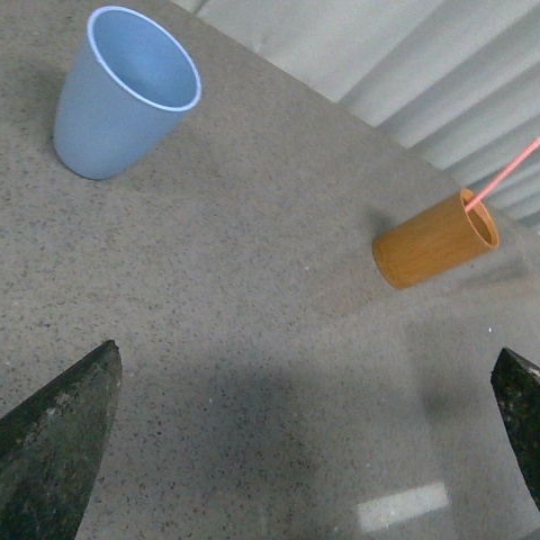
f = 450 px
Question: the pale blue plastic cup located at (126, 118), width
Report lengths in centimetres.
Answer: 7.5 cm.

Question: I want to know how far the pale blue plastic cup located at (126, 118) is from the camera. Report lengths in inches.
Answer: 10.9 in.

